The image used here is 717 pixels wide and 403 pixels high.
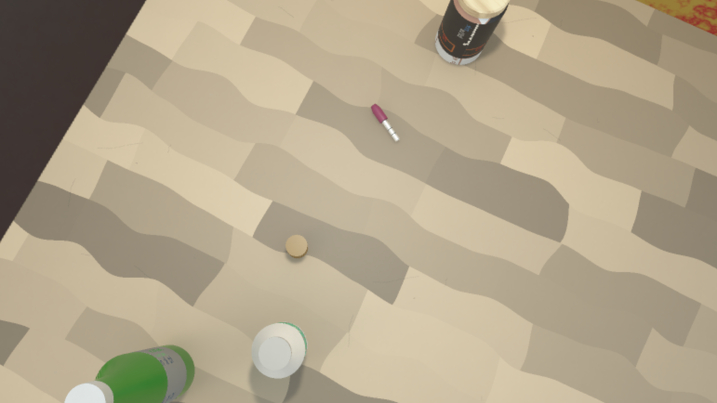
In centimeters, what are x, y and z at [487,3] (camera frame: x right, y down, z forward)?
(13.5, -20.7, 60.9)

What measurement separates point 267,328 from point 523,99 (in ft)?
1.38

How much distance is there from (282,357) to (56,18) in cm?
90.9

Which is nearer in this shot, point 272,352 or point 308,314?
point 272,352

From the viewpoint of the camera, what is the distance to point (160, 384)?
0.51 metres

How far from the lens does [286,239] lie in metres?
0.68

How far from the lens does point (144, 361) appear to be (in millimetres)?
511

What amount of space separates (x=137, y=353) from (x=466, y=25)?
1.558 feet

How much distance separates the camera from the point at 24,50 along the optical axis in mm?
1053

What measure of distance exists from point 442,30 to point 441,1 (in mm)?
81

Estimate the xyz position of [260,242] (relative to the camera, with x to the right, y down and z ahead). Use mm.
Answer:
(-115, 49, 679)

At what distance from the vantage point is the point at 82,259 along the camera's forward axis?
2.176 ft

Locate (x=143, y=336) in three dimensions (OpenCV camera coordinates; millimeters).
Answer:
(-245, 154, 651)

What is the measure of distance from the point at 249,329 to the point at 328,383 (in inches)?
4.30

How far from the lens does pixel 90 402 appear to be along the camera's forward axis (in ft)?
1.38

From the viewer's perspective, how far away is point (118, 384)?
0.46 meters

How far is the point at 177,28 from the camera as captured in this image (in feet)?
2.37

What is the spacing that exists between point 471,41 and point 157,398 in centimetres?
49.8

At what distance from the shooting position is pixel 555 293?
688 millimetres
